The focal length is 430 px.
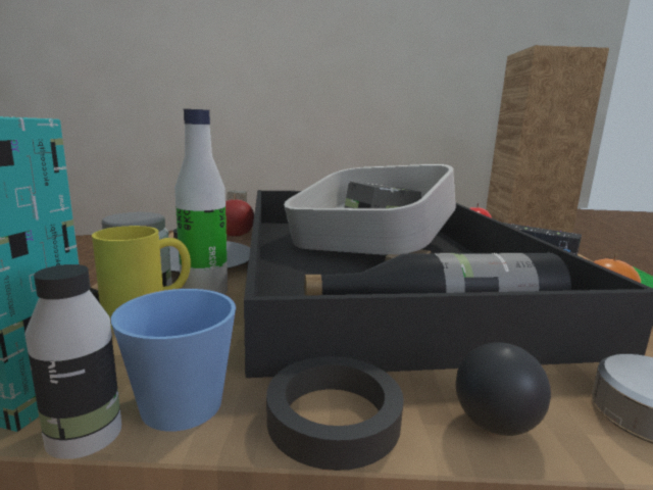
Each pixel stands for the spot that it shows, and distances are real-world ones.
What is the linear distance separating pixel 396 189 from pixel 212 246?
1.279 feet

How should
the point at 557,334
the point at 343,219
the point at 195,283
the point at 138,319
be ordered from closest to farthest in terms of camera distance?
1. the point at 138,319
2. the point at 557,334
3. the point at 195,283
4. the point at 343,219

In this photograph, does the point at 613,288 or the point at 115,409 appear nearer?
the point at 115,409

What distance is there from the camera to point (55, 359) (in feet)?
0.874

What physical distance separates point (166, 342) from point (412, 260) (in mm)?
287

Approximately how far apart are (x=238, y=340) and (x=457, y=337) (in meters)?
0.220

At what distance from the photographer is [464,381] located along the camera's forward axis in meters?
0.316

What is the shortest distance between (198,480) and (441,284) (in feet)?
0.989

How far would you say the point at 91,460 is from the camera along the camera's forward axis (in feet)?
0.939

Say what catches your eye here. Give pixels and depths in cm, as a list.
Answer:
- bottle [72, 364]: 27.1 cm
- cup [176, 364]: 29.1 cm
- ball [503, 389]: 29.6 cm

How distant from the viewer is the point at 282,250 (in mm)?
753

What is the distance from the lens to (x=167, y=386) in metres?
0.297

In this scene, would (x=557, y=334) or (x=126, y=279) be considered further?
(x=126, y=279)

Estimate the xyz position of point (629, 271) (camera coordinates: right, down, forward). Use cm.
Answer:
(38.1, 3.3, 54.1)

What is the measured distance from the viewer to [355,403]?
35.4cm

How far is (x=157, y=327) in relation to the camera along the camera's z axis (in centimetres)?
35.4

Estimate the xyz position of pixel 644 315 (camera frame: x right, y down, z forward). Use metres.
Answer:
(0.313, 0.070, 0.423)

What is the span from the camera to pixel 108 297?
45.1 centimetres
